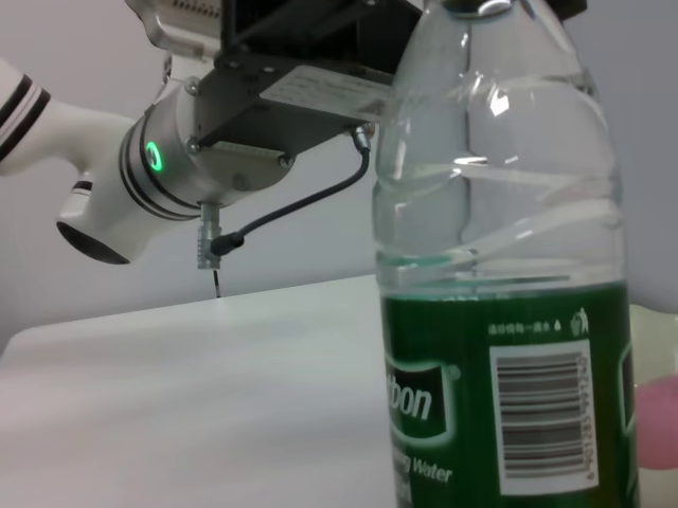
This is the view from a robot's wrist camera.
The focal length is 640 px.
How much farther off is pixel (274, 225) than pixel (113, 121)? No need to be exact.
Depth difference is 384 mm.
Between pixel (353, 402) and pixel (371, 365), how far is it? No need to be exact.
Around 64 mm.
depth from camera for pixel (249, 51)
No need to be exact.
I'd estimate 135 mm.
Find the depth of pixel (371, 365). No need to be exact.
Around 542 mm.
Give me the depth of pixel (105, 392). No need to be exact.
Close to 527 mm.
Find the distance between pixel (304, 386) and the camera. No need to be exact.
Maybe 512 mm.
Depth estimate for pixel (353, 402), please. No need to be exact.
Around 482 mm.
